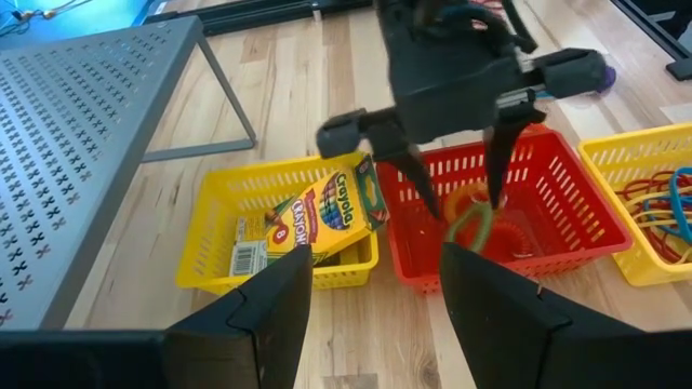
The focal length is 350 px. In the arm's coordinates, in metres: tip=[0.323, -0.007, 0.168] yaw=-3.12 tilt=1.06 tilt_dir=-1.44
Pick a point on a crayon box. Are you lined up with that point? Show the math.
Crayon box: pixel (324, 205)
Where the gripper would land, going straight down: (412, 385)
Error right in the image ≈ -0.053 m
Error up in the image ≈ 0.122 m
Image right, in the arm's axes = (cos(yaw), sin(yaw)) = (cos(-3.12), sin(-3.12)) = (-1.000, -0.022)
Image up, in the arm's axes = (-sin(yaw), cos(yaw)) = (0.022, -1.000)
Move = error right · image right + error up · image up = -0.053 · (-1.000, -0.022) + 0.122 · (0.022, -1.000) = (0.056, -0.121) m
Goal = tip + move = (0.323, -0.007) + (0.056, -0.121) = (0.379, -0.128) m
Distance to move = √(0.056² + (-0.121)²) = 0.133 m
Lined up (within 0.02 m)? 0.133 ≥ 0.02, so no
